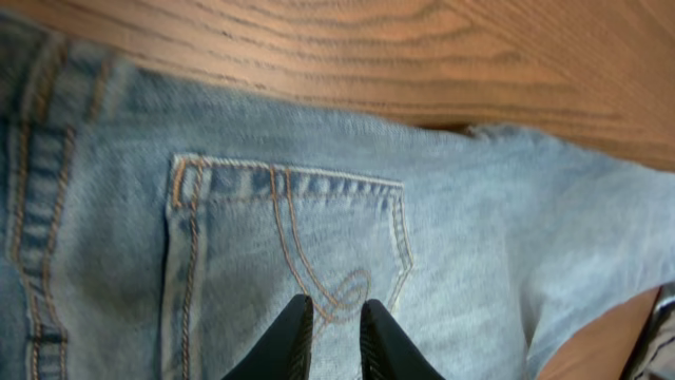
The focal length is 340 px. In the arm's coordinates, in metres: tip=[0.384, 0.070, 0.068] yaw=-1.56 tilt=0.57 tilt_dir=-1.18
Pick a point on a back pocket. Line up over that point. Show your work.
Back pocket: pixel (285, 231)
Spot straight below the gripper: (252, 228)
Offset right in the image ≈ 0.016 m
Offset up in the image ≈ -0.004 m
Image right, in the arm's axes = (cos(yaw), sin(yaw)) = (cos(-1.56), sin(-1.56)) = (0.011, -1.000)
Image up, in the arm's axes = (-sin(yaw), cos(yaw)) = (1.000, 0.011)
Move = offset right × image right + offset up × image up = 0.016 × (0.011, -1.000) + (-0.004) × (1.000, 0.011) = (-0.004, -0.016) m
Goal = tip + move = (0.384, 0.070) + (-0.004, -0.016) = (0.380, 0.054) m
Distance to move = √((-0.004)² + (-0.016)²) = 0.016 m
Lined up already (within 0.02 m)? 0.016 < 0.02, so yes
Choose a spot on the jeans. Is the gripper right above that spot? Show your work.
Jeans: pixel (205, 201)
Spot straight below the gripper: (252, 228)
Offset right in the image ≈ -0.020 m
Offset up in the image ≈ 0.015 m
Image right, in the arm's axes = (cos(yaw), sin(yaw)) = (cos(-1.56), sin(-1.56)) = (0.011, -1.000)
Image up, in the arm's axes = (-sin(yaw), cos(yaw)) = (1.000, 0.011)
Move = offset right × image right + offset up × image up = -0.020 × (0.011, -1.000) + 0.015 × (1.000, 0.011) = (0.015, 0.020) m
Goal = tip + move = (0.384, 0.070) + (0.015, 0.020) = (0.399, 0.090) m
Distance to move = √(0.015² + 0.020²) = 0.025 m
Lined up (within 0.02 m)? 0.025 ≥ 0.02, so no
